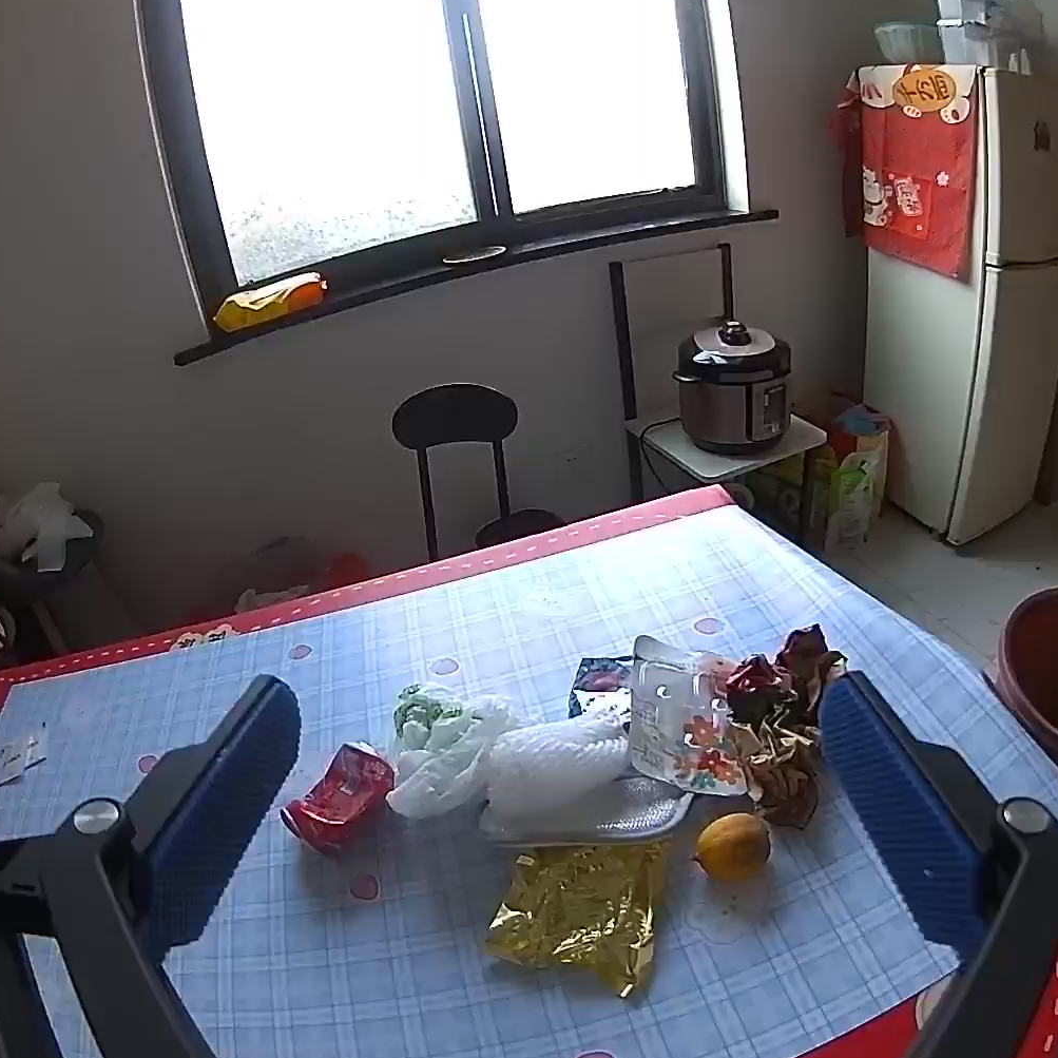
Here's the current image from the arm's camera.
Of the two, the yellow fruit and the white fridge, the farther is the white fridge.
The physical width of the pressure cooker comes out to 26 centimeters.
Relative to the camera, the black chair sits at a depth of 122 centimeters.
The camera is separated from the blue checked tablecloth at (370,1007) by 34 centimeters.
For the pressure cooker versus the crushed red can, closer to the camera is the crushed red can.
